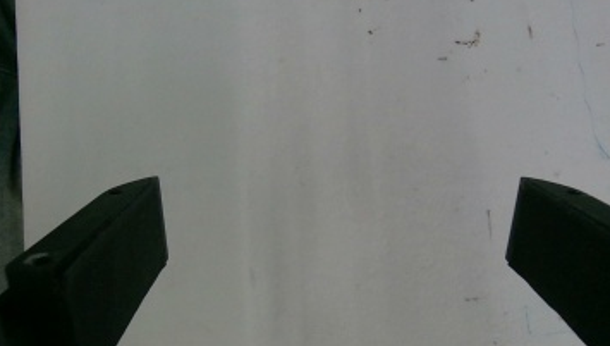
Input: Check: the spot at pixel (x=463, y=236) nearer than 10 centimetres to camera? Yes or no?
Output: no
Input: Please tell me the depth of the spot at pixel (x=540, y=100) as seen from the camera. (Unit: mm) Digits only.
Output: 200
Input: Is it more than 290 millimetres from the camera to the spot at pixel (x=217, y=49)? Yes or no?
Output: no
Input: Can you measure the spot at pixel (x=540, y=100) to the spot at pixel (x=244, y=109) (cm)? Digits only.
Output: 15.8
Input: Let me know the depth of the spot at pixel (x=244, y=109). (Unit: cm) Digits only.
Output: 19.5
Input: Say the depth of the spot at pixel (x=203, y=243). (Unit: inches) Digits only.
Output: 7.5
